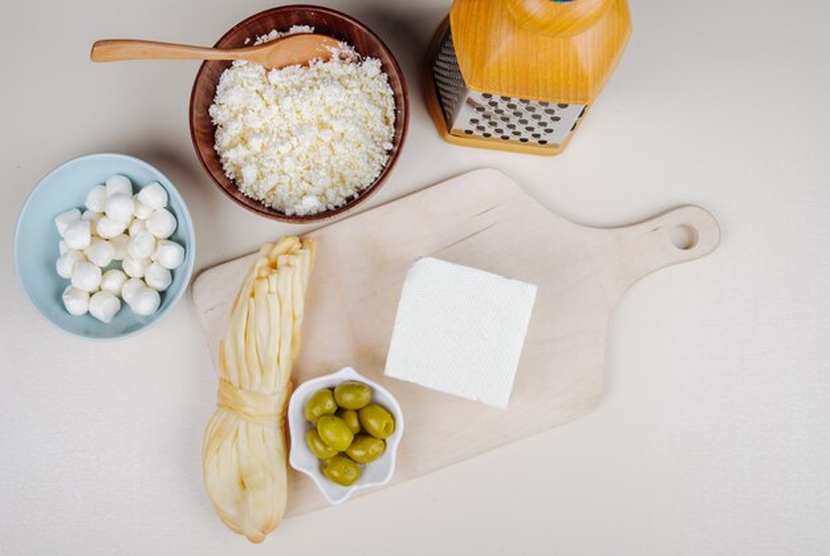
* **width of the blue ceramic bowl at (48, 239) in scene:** 0.13 metres.
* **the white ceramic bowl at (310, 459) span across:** 0.08 metres.
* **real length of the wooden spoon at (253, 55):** 0.17 metres.
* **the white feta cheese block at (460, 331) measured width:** 0.09 metres.
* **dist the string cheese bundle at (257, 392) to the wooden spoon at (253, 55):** 0.23 metres.
